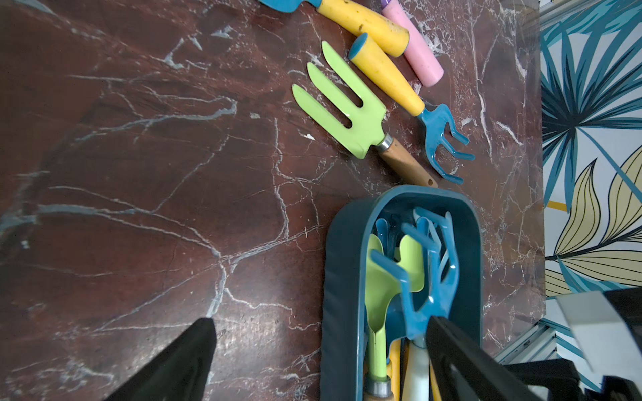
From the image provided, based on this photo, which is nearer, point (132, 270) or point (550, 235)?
point (132, 270)

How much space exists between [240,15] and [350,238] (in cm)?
17.9

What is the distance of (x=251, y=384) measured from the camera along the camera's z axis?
0.171m

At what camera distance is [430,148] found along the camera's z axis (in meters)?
0.284

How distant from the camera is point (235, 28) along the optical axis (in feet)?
0.558

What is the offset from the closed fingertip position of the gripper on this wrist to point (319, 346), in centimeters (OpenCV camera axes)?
(-0.1, 7.3, 10.8)

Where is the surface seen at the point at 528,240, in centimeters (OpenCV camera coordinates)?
(44.4, 8.1, 48.0)

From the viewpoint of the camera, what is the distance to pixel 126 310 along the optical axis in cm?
13.4

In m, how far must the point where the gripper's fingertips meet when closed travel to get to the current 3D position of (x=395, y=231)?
0.104

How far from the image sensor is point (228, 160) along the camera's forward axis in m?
0.166

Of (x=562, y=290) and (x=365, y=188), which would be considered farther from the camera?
(x=562, y=290)

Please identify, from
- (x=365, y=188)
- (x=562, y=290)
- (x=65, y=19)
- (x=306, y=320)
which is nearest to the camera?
(x=65, y=19)

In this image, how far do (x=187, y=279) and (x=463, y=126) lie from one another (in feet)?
1.305

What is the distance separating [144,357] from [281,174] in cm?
14.3

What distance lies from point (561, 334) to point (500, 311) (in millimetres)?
332

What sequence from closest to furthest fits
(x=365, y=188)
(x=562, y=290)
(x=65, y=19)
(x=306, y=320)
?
(x=65, y=19) → (x=306, y=320) → (x=365, y=188) → (x=562, y=290)

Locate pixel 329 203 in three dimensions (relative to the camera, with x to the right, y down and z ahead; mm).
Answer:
(8, 3, 212)

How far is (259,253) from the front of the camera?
0.579ft

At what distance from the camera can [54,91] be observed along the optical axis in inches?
4.73

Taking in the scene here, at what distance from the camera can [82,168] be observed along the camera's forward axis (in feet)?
0.411

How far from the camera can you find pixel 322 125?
205mm

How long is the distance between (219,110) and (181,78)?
2.8 centimetres

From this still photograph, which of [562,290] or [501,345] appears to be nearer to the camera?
[501,345]

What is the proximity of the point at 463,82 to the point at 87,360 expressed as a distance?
0.488m

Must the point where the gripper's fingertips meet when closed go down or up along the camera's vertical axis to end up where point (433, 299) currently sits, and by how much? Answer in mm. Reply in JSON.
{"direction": "down", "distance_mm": 19}

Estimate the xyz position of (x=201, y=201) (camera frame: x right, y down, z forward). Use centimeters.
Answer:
(-8.3, 0.1, 15.6)

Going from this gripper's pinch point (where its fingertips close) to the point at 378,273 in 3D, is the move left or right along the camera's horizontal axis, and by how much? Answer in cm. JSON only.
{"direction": "right", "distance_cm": 4.6}
